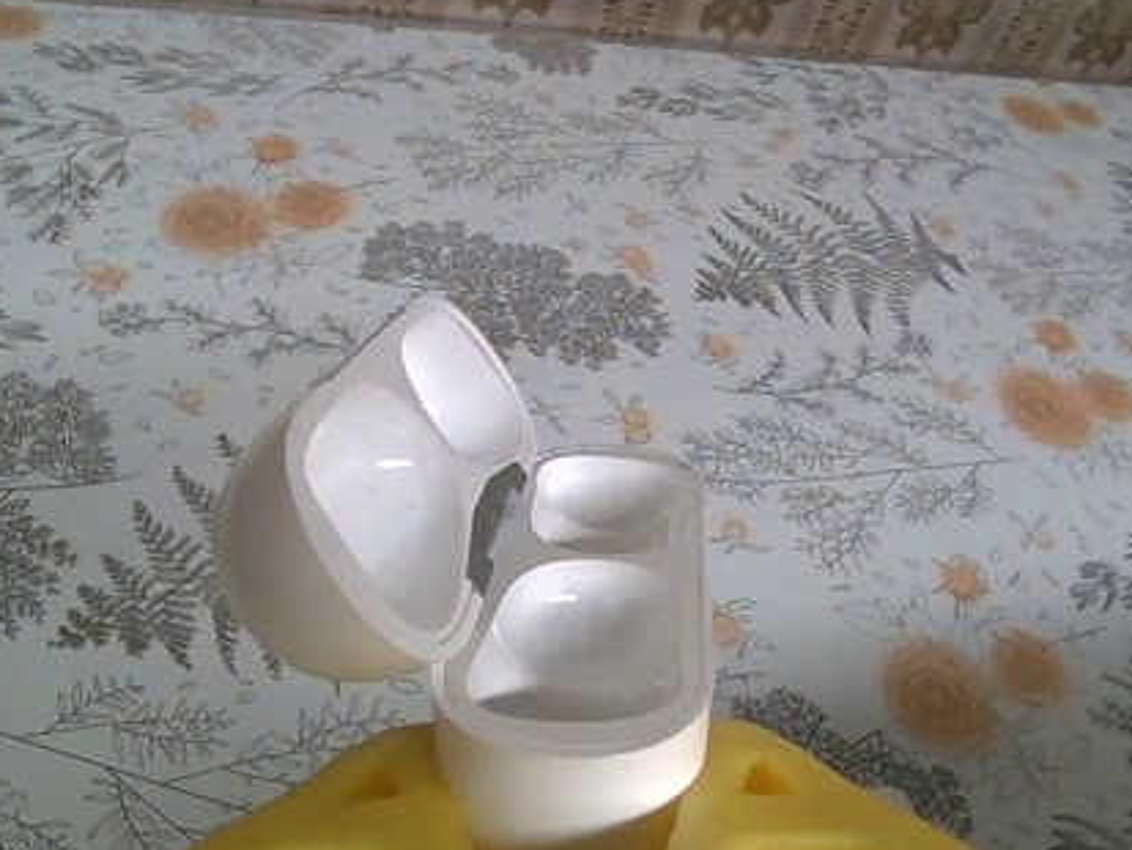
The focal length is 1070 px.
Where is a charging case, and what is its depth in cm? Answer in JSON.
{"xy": [401, 536], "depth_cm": 8.5}
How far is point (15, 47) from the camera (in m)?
0.477
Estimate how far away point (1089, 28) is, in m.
0.721
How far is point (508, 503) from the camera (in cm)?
10.5
